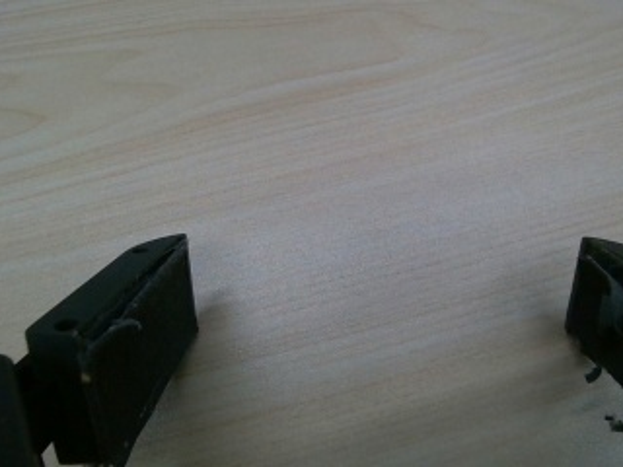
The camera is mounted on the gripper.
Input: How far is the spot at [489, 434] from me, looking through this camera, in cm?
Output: 9.8 cm, roughly.
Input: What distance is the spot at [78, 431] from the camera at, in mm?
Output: It's 64 mm away.
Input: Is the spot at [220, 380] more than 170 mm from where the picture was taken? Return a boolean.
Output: false
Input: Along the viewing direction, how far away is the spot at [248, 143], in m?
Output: Roughly 0.130 m.
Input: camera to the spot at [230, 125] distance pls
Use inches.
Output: Somewhere near 5.3 in.
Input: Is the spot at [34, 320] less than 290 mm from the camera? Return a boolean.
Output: true
